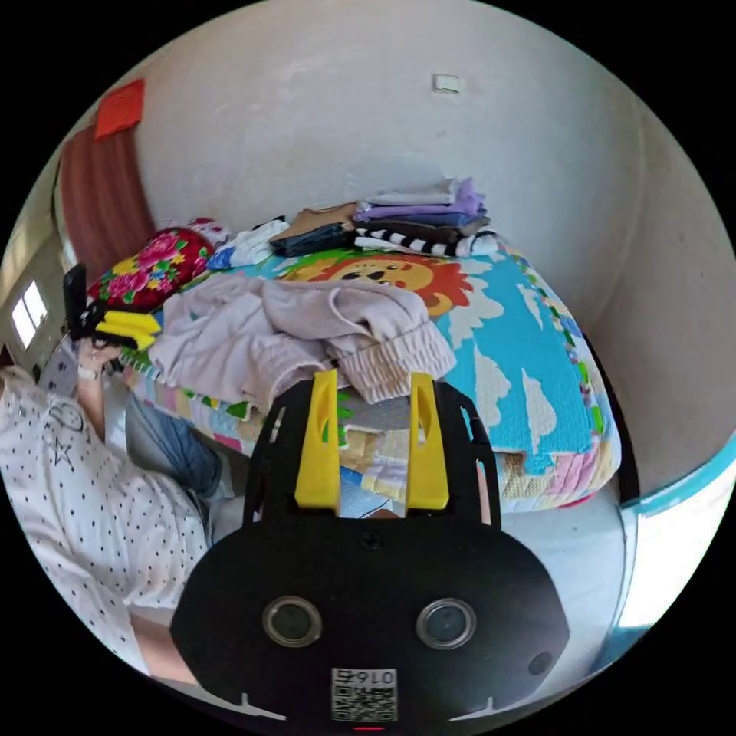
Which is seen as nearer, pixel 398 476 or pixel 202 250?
pixel 398 476

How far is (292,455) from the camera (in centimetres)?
7.1

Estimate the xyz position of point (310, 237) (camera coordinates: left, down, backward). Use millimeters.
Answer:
(189, -423, -580)

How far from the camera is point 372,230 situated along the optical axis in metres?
0.527

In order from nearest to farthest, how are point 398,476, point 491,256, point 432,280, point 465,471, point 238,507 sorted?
point 465,471 < point 398,476 < point 238,507 < point 432,280 < point 491,256

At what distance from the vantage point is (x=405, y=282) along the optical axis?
393mm

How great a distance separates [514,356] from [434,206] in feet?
1.396

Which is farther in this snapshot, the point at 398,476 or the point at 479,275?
the point at 479,275

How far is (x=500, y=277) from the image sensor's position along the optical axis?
0.383 metres

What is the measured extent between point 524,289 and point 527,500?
1.229 ft

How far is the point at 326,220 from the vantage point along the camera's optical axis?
1.925 ft

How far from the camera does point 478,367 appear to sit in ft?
0.783

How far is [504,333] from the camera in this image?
0.270 metres

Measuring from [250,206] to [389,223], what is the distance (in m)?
0.802

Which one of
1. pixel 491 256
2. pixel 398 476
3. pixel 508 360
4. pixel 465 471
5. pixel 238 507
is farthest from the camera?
pixel 491 256

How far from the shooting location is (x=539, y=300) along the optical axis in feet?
1.039

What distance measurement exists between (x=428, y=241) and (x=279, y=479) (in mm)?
573

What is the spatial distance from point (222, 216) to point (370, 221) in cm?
92.5

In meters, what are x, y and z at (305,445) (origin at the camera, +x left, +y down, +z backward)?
(0.024, 0.026, -0.074)

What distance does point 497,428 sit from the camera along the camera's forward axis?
19.0cm

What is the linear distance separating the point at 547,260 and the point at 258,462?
117.5 centimetres

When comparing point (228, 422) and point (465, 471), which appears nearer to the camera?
point (465, 471)

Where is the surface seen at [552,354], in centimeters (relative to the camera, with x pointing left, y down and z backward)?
(-24.9, -2.6, -23.4)
